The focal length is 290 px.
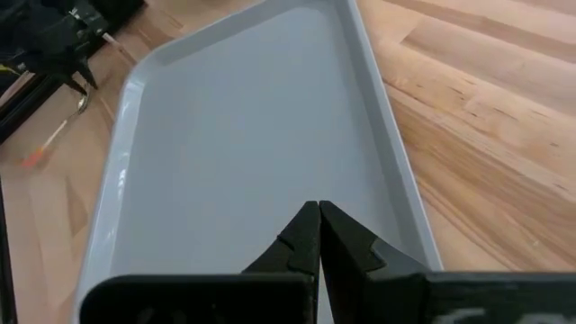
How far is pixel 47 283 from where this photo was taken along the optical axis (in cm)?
36.2

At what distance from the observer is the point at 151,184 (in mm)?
360

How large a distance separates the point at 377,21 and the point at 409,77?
9.2 centimetres

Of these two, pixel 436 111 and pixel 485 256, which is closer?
pixel 485 256

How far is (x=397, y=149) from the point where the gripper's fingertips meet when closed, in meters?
0.151

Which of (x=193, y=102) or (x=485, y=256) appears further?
(x=193, y=102)

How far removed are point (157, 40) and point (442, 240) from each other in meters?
0.524

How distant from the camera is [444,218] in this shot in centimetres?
22.5

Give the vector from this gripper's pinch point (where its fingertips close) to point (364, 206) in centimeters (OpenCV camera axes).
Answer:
(5.1, 1.9, 14.2)

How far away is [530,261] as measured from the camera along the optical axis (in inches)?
7.67

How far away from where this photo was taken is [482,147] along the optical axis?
0.235 meters

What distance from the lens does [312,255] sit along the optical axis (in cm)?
6.6

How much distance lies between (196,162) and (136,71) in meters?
0.215

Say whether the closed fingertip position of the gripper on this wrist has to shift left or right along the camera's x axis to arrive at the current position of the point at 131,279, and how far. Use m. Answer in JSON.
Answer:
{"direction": "left", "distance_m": 0.030}

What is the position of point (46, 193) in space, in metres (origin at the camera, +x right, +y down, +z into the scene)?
(-0.378, 0.048, 0.442)

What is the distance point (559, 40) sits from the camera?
0.808 feet

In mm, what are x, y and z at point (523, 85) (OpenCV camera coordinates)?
(193, -65, 243)

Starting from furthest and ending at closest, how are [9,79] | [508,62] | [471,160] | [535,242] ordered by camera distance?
[9,79] > [508,62] > [471,160] > [535,242]

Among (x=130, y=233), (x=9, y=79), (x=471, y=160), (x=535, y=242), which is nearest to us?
(x=535, y=242)

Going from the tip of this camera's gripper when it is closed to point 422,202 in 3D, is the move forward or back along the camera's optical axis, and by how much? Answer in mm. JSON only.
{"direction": "forward", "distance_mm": 127}

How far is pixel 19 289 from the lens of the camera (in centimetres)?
37.7

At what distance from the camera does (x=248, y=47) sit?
15.65 inches

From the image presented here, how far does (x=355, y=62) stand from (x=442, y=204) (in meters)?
0.173

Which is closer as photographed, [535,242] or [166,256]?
[535,242]

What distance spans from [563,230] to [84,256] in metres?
0.474

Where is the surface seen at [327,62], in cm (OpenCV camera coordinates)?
(3.9, -11.5, 33.4)
